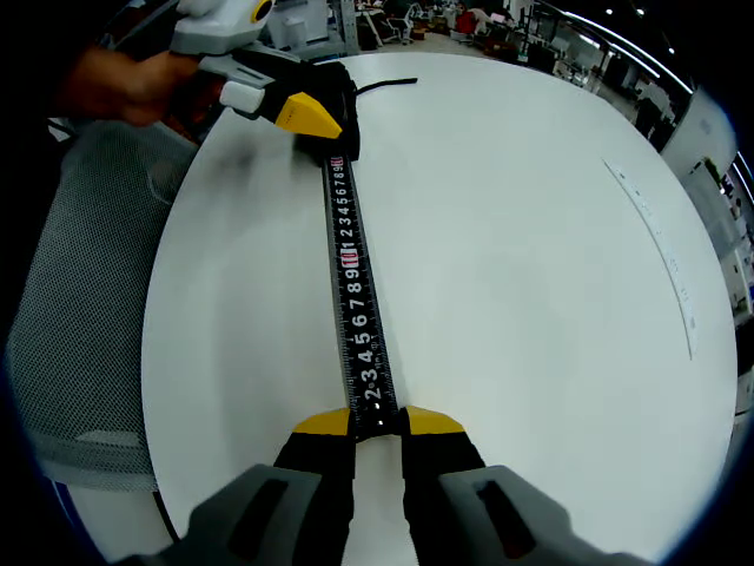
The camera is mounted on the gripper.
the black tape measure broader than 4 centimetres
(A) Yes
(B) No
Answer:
B
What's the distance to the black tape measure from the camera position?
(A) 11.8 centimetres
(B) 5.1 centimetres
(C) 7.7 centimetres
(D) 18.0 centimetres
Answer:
A
